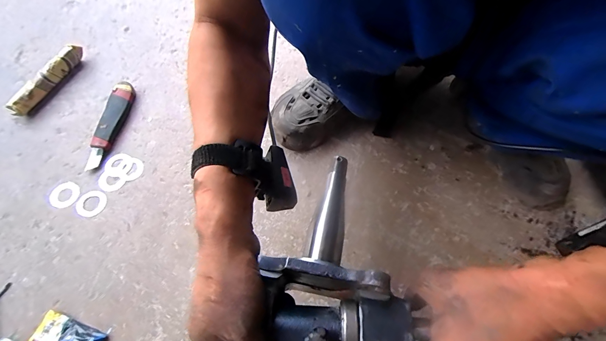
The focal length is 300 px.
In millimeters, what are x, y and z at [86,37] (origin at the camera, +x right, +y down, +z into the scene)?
(-441, -271, 609)

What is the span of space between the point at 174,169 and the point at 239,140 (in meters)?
0.255

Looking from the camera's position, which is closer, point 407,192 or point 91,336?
point 91,336

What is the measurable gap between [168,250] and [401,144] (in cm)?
40.8

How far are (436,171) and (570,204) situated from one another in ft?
0.687

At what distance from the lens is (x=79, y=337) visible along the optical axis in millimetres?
365

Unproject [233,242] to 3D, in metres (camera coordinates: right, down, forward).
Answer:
(-0.058, 0.060, 0.249)

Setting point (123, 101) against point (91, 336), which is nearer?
point (91, 336)

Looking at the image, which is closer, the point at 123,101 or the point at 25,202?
the point at 25,202

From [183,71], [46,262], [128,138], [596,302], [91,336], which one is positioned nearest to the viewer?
[596,302]

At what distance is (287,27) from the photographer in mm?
198

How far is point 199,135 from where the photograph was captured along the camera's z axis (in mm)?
283

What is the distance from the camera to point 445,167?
50.2 centimetres

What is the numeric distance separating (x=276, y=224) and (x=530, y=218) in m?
0.393

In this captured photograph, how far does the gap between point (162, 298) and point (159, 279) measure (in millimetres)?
26

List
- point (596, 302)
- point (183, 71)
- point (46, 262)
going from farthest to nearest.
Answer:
point (183, 71), point (46, 262), point (596, 302)

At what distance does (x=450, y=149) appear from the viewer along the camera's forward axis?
519 mm

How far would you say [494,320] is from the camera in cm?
22.5

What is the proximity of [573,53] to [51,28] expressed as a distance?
0.846 meters

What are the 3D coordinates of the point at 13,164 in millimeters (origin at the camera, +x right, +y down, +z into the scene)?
(-468, -9, 483)

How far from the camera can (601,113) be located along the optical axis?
0.617 ft

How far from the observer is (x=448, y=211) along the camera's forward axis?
0.468 m

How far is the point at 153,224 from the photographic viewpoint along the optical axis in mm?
446
